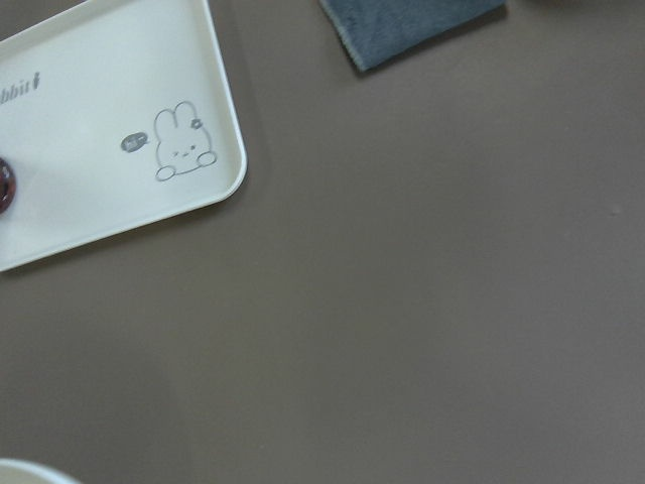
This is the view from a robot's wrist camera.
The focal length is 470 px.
Input: distance camera the surface at x=179, y=458
Output: 15.1 inches
Input: Estimate depth: the surface at x=471, y=112.
Output: 13.7 inches
Input: The surface at x=368, y=369 — depth?
Output: 13.7 inches
Input: Say which is more distant from the camera: the surface at x=339, y=292 or the surface at x=119, y=167.
Output: the surface at x=119, y=167
Input: The surface at x=613, y=125 or the surface at x=115, y=295: which one is farther away from the camera?
Output: the surface at x=115, y=295
Input: How far is it from the surface at x=115, y=295 over to the surface at x=613, y=125?
Output: 16.3 inches
Input: Estimate the true distance between the surface at x=368, y=369 and the surface at x=119, y=167.
Output: 10.9 inches
